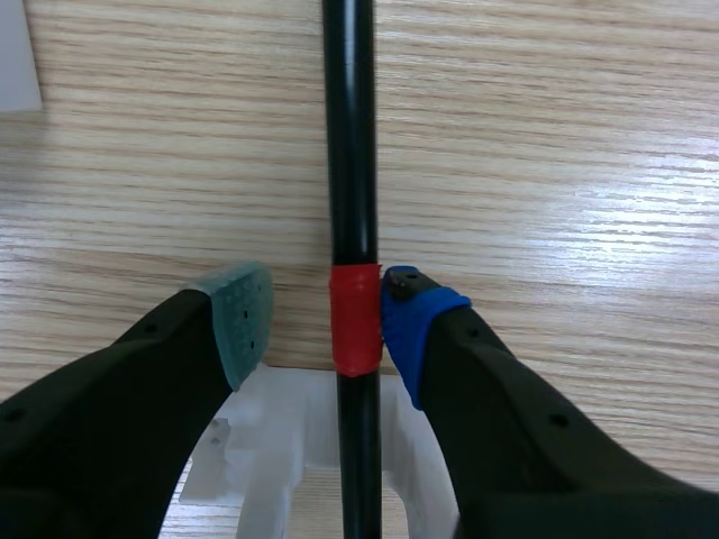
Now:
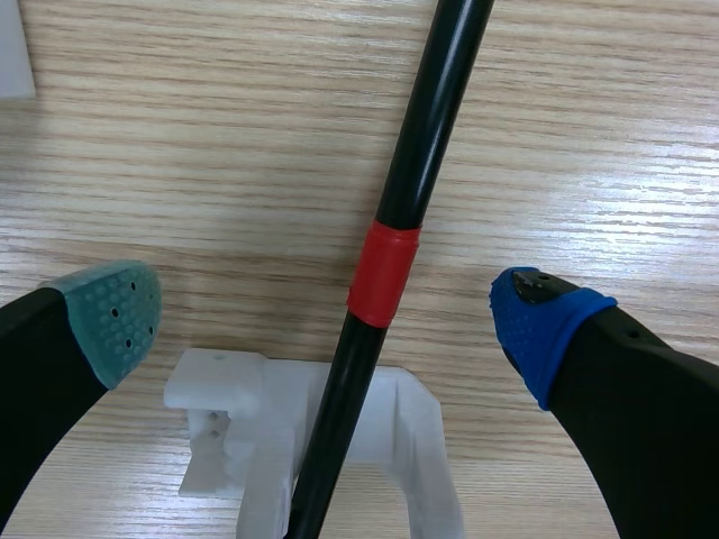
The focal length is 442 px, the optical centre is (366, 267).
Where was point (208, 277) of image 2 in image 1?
hidden
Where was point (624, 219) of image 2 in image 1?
[619, 228]
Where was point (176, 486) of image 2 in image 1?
[177, 494]
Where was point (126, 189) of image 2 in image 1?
[129, 199]
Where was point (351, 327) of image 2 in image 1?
moved
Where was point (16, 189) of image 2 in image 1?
[21, 199]
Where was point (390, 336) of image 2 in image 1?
hidden
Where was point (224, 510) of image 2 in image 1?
[223, 518]
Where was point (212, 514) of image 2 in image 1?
[212, 522]
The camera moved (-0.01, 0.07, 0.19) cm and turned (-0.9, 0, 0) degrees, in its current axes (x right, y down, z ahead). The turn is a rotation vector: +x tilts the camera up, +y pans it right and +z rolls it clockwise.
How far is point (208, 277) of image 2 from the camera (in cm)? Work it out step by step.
Match in image 1: hidden, so can't triangulate
Depth ≈ 13.5 cm
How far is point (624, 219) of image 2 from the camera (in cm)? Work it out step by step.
Match in image 1: (619, 228)
Lens distortion: small
With the camera's turn undone = (619, 228) rotated by (0.9, 0, 0) degrees = (619, 221)
Shift in x = 619 − 624 = -5 px, too small to triangulate
Depth ≈ 13.2 cm
